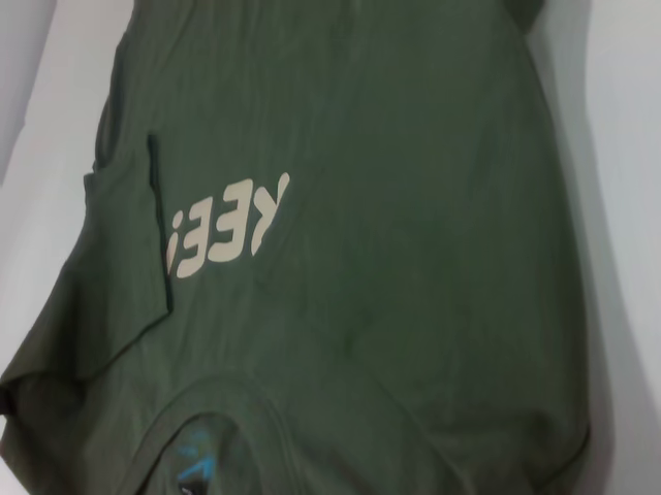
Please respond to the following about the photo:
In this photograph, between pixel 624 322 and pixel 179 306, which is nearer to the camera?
pixel 624 322

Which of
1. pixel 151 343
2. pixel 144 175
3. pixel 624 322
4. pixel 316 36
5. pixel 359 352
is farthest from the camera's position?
pixel 144 175

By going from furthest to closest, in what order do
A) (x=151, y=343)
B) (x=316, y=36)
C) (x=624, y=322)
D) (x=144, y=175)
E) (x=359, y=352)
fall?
(x=144, y=175) > (x=151, y=343) > (x=316, y=36) > (x=359, y=352) > (x=624, y=322)

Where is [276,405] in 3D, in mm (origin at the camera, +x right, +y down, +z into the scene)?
(-32, 82, 329)

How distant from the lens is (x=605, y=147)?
0.829 ft

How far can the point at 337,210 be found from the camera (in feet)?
1.062

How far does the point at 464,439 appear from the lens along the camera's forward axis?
9.69 inches

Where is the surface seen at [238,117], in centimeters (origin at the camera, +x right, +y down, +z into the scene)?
(-6.7, -9.2, 43.0)

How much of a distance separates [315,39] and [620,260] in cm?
22.8

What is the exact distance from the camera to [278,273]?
349mm

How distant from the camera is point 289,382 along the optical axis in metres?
0.326

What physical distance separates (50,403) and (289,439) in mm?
274

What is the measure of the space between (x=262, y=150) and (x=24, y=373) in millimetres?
259

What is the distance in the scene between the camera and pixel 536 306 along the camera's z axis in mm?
242

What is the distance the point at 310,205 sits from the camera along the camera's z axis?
0.342m

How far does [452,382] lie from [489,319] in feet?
0.095

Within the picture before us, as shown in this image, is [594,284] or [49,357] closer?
[594,284]

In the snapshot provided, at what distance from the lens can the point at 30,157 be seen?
0.821m

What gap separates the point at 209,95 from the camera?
18.57 inches

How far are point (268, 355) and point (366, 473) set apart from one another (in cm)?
9.6

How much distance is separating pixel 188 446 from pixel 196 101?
25.6 centimetres

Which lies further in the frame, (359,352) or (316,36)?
(316,36)

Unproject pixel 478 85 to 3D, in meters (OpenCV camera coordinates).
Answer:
(0.061, -0.071, 0.271)
